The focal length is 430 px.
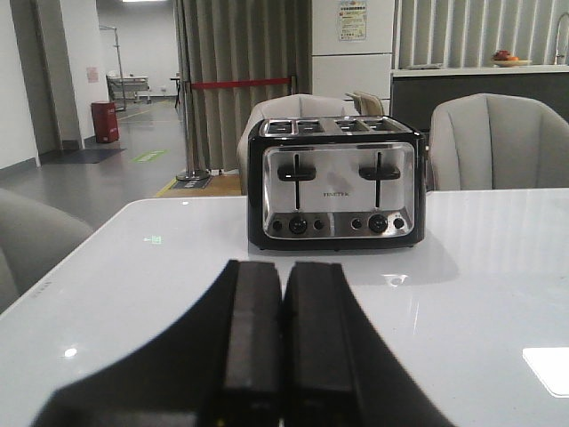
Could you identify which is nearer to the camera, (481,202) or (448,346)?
(448,346)

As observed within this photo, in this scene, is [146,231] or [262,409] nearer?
[262,409]

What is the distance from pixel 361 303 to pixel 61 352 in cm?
32.4

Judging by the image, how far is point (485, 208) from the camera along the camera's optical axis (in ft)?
2.73

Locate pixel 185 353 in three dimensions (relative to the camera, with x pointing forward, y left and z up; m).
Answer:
(0.072, 0.016, -0.026)

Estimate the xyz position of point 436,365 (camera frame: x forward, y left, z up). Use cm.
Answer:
(40.5, -13.9, -15.8)

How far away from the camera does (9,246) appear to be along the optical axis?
682mm

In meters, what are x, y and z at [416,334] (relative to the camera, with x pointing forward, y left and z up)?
(0.451, -0.135, -0.145)

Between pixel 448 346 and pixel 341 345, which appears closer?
pixel 341 345

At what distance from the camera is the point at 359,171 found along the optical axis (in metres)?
0.61

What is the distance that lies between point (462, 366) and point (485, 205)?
20.35 inches

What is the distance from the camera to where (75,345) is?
454mm

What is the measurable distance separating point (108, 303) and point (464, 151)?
3.835 ft

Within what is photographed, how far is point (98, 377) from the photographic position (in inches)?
2.50

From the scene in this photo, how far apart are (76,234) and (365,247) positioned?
19.46 inches

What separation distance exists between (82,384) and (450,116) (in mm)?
1435

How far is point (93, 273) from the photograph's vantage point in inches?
24.17

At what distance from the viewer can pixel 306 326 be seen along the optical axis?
3.27 inches

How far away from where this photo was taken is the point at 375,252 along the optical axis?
0.65 m

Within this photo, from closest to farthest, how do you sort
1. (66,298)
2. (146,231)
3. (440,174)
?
1. (66,298)
2. (146,231)
3. (440,174)

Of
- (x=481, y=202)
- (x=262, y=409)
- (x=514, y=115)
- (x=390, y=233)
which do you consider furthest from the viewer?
(x=514, y=115)

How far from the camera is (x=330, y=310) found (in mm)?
89

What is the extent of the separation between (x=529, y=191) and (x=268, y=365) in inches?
38.86
